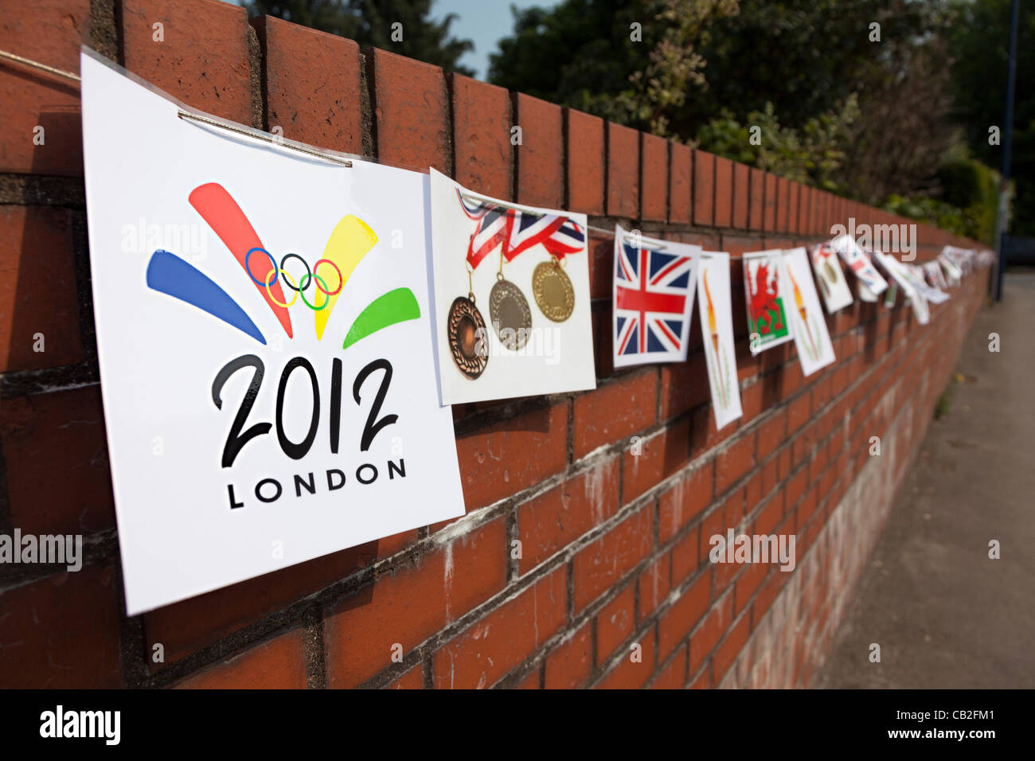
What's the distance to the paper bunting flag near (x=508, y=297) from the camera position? about 26.0 inches
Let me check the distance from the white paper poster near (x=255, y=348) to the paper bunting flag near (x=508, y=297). about 9.0 inches
